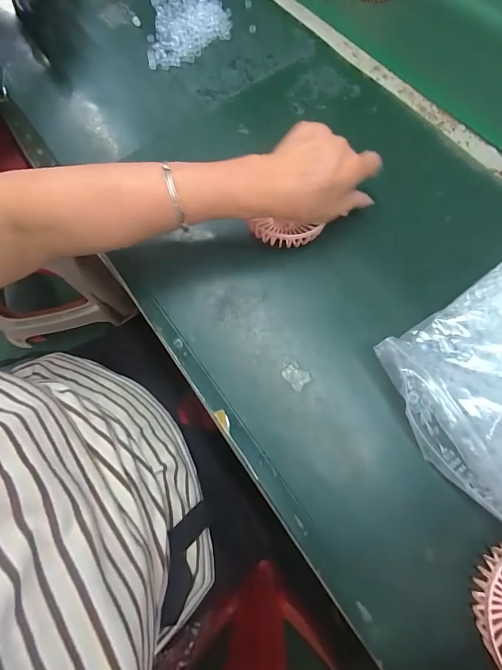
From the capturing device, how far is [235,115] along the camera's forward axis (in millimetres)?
393

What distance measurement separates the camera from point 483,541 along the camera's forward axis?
0.954 feet

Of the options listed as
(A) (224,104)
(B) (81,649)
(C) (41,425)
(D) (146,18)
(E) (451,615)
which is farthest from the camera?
(D) (146,18)

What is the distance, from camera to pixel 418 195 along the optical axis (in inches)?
13.90

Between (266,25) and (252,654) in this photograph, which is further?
(252,654)

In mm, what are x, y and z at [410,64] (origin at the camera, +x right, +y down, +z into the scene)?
(284, -484, 532)

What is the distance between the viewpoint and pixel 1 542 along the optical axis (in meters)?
0.20

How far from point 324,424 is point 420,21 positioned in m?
0.64

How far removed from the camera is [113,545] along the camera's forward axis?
0.24 m

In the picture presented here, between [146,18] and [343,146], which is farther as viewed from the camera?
[146,18]

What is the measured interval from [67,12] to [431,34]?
585 mm

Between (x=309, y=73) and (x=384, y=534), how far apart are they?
0.51 m

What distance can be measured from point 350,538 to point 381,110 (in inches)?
17.35

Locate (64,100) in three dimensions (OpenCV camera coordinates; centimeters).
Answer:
(-25.1, -31.8, 42.0)

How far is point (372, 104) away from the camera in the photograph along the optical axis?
14.86 inches

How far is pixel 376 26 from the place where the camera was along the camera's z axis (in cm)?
49.4

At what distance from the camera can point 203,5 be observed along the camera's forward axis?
17.15 inches

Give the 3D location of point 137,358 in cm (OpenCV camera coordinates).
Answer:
(-17.9, 2.6, 56.3)

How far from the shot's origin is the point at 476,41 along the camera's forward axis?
465 mm

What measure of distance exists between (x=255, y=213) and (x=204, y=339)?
0.13m

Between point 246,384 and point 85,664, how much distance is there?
188 mm

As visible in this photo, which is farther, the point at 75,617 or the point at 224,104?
the point at 224,104

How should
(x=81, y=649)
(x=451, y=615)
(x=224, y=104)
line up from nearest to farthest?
1. (x=81, y=649)
2. (x=451, y=615)
3. (x=224, y=104)
